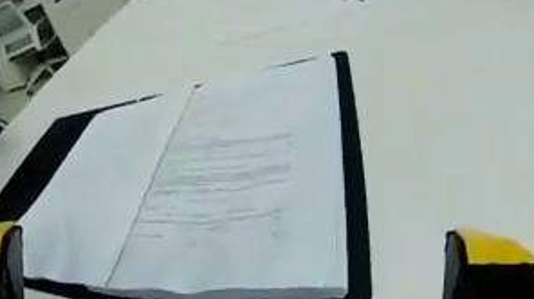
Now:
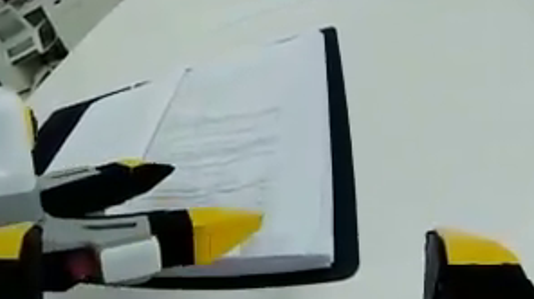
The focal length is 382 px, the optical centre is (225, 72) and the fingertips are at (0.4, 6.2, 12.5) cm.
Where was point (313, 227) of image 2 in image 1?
[328, 260]
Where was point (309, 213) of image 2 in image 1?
[324, 244]
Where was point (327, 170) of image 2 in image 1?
[340, 199]
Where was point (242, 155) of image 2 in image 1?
[254, 182]
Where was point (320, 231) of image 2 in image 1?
[335, 263]
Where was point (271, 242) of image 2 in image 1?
[286, 273]
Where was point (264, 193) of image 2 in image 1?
[278, 223]
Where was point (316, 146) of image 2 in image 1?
[330, 175]
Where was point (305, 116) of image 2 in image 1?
[318, 143]
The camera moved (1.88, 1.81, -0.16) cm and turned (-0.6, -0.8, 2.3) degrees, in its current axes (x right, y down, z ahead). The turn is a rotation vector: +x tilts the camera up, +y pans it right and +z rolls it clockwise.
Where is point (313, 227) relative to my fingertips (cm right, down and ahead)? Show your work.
Same point in image 1: (328, 260)
Lens distortion: too large to triangulate
Estimated depth ≈ 22.2 cm
Right of the camera ≈ 5.5 cm
Down from the camera ≈ 9.8 cm
Offset = (right, down, depth) - fingertips = (5.5, 9.8, 22.2) - (0.4, 6.2, 12.5) = (5.1, 3.6, 9.7) cm
Between the fingers? no
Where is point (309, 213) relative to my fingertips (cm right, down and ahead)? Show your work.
Same point in image 1: (324, 244)
Lens distortion: too large to triangulate
Estimated depth ≈ 23.3 cm
Right of the camera ≈ 5.5 cm
Down from the camera ≈ 9.2 cm
Offset = (right, down, depth) - fingertips = (5.5, 9.2, 23.3) - (0.4, 6.2, 12.5) = (5.1, 3.0, 10.8) cm
Between the fingers? no
